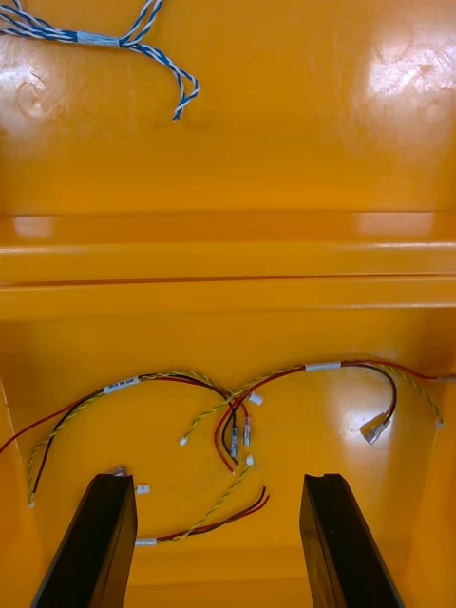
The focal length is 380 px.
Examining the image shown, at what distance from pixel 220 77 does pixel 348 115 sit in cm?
6.9

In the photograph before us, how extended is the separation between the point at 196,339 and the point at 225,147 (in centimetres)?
11.3

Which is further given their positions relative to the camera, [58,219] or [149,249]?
[58,219]

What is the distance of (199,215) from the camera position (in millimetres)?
206

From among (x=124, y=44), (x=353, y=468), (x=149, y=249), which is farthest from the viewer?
(x=353, y=468)

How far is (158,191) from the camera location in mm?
203

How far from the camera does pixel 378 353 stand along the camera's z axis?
0.810ft

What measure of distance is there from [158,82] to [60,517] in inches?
11.82

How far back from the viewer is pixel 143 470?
0.27 metres

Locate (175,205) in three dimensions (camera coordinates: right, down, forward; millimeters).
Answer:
(-25, -54, 207)

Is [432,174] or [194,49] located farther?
[432,174]

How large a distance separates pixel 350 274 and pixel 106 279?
0.10m

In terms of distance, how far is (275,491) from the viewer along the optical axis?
0.928 ft

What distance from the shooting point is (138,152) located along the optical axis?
0.643 ft

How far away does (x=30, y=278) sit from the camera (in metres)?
0.15

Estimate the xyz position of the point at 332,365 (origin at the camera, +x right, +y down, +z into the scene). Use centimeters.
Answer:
(7.4, 4.0, 24.4)

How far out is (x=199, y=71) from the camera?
0.604 feet

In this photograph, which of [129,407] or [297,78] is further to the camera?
[129,407]

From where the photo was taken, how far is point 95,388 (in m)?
0.24

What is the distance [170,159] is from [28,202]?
0.08 metres

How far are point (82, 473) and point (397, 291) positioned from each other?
240mm

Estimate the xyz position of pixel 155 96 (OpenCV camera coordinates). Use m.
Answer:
(-0.032, -0.104, 0.187)

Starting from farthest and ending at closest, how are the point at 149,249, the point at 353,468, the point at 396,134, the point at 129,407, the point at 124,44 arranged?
the point at 353,468 → the point at 129,407 → the point at 396,134 → the point at 124,44 → the point at 149,249
